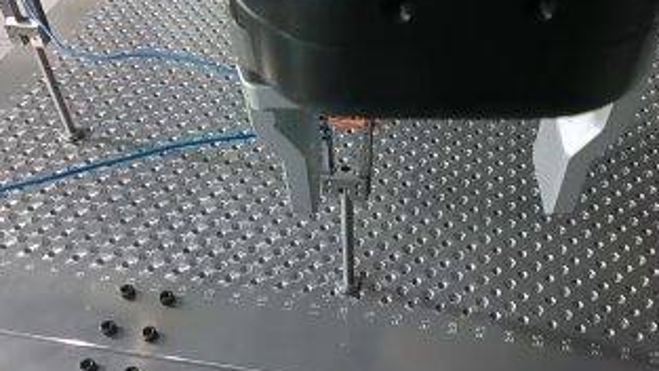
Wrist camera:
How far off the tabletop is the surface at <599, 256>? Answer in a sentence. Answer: It's 0.0 inches up.
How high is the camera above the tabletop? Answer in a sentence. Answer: It's 15.8 inches up.
